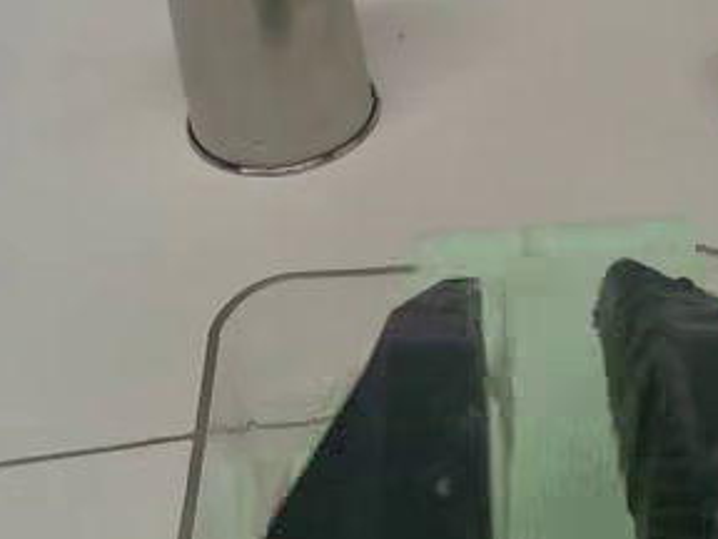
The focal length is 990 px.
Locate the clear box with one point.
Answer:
[208, 442]

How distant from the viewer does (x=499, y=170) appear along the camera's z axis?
0.963ft

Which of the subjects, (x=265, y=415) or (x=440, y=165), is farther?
(x=440, y=165)

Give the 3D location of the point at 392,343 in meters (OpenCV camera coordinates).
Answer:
(0.003, 0.006, 0.081)

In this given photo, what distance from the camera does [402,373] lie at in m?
0.076

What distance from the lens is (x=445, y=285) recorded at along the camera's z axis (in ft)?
0.310

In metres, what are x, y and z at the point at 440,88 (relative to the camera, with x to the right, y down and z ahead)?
(0.027, -0.061, 0.326)

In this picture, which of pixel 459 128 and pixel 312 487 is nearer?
pixel 312 487

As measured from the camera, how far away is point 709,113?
0.301 m

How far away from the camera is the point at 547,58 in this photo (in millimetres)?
332

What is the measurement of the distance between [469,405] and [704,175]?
0.766ft

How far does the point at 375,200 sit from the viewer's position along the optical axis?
0.292 m

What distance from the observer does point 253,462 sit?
22.7cm

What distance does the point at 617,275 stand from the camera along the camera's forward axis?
3.74 inches

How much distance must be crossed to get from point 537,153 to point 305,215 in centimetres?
7.3

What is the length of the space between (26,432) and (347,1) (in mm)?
148

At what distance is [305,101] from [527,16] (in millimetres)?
108

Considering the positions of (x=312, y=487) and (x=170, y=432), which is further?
(x=170, y=432)
